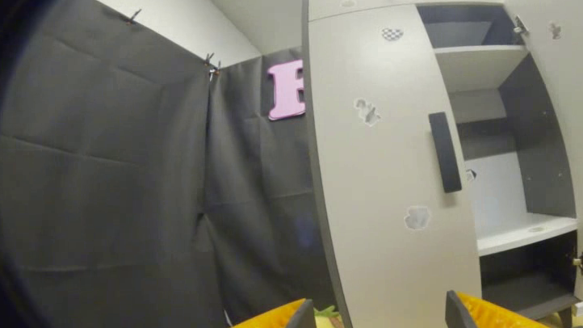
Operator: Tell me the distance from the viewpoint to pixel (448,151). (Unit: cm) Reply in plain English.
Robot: The camera sees pixel (448,151) at a depth of 34.8 centimetres.
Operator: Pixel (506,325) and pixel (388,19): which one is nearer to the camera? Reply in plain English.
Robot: For pixel (506,325) versus pixel (388,19), closer to the camera is pixel (506,325).
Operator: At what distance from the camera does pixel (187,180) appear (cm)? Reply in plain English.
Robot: In this image, the depth of pixel (187,180) is roughly 108.0 centimetres.
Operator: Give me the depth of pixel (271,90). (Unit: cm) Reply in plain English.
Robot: The camera is separated from pixel (271,90) by 119.7 centimetres.
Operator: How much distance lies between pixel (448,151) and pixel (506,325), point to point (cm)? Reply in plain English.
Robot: Pixel (448,151) and pixel (506,325) are 34.3 centimetres apart.
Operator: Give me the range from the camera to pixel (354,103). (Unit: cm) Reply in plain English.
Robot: The picture puts pixel (354,103) at a depth of 46.8 centimetres.
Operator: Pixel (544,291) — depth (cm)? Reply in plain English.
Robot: From where the picture was taken, pixel (544,291) is about 31.1 centimetres away.
